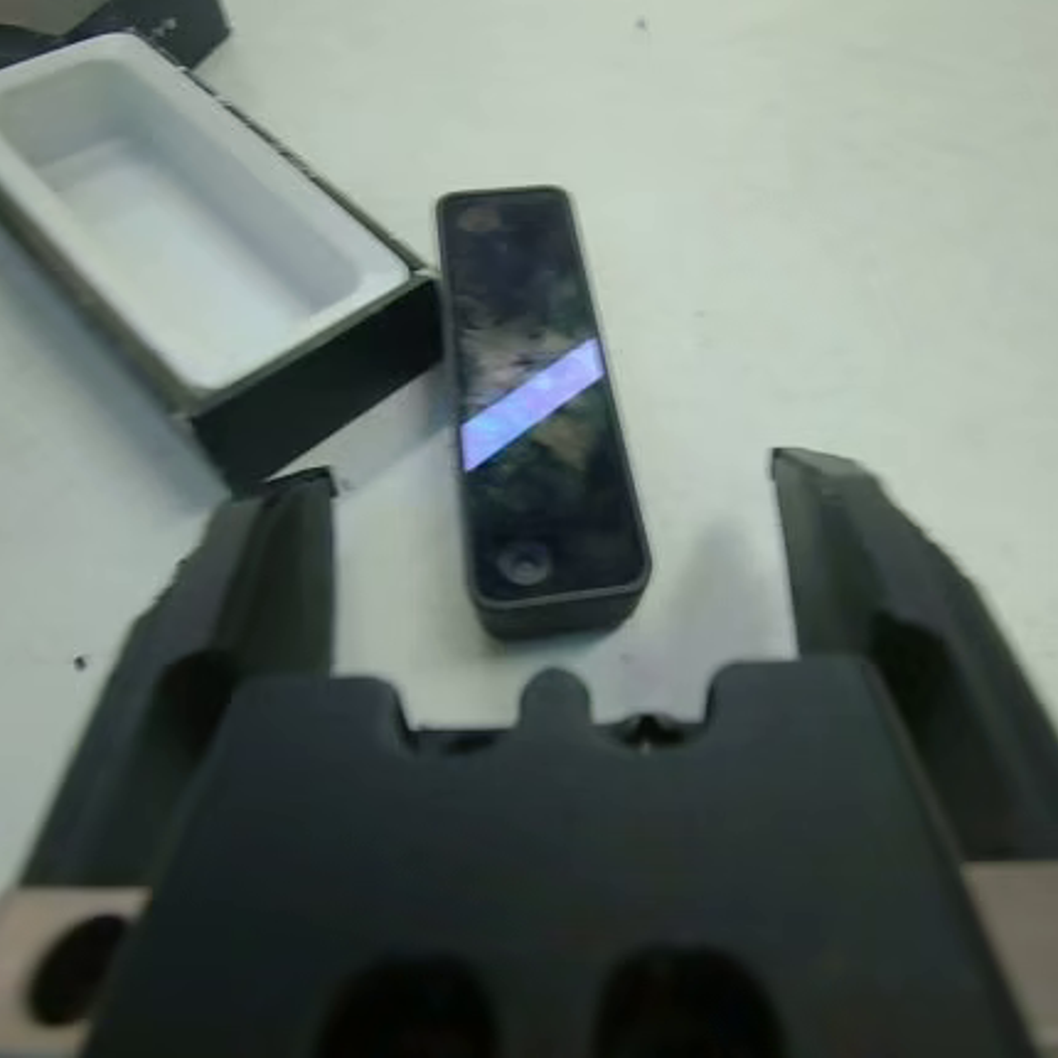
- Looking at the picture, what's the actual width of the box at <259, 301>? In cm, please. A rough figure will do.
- 5 centimetres
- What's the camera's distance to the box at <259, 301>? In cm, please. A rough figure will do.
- 14 centimetres
